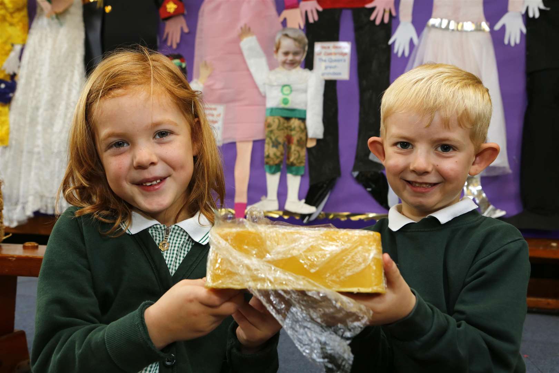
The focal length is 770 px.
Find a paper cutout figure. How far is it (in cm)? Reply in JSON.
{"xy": [286, 111], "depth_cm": 228.5}
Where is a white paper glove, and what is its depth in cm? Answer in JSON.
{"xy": [403, 38], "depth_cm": 220.5}
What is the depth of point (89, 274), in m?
1.166
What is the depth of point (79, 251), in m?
1.175
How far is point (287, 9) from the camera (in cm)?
230.1
